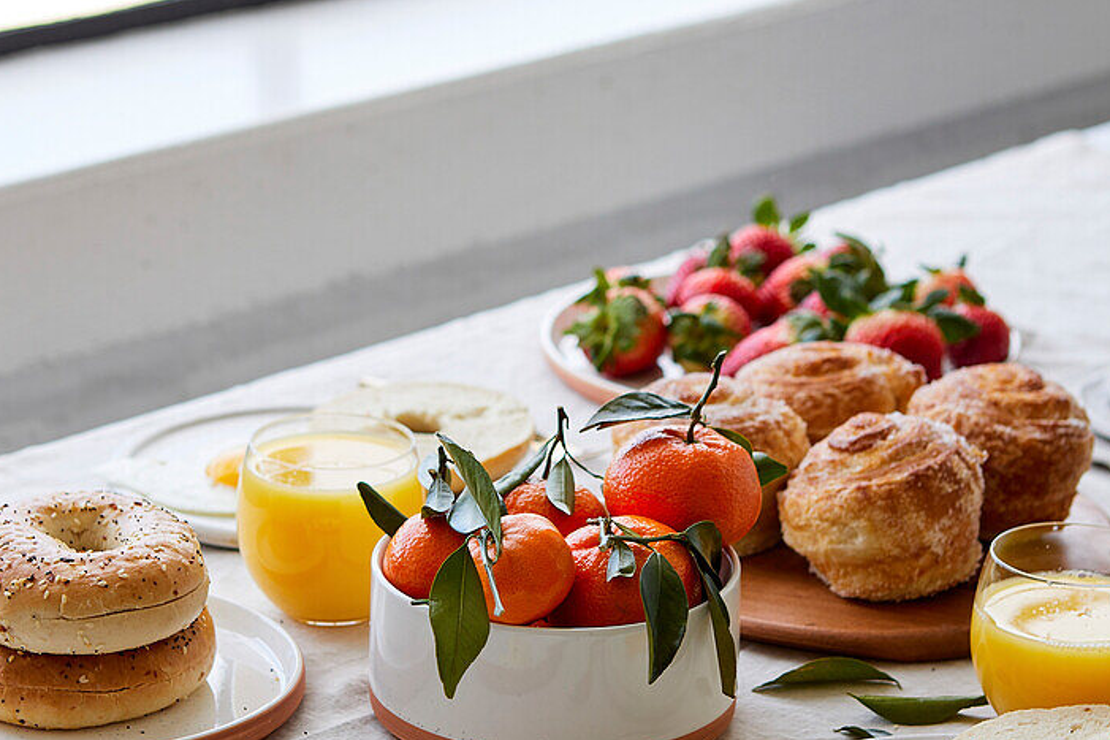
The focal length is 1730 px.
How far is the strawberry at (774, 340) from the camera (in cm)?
159.3
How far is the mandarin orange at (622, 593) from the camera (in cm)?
105.8
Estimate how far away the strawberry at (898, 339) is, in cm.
158.7
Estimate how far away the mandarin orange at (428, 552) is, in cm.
107.0
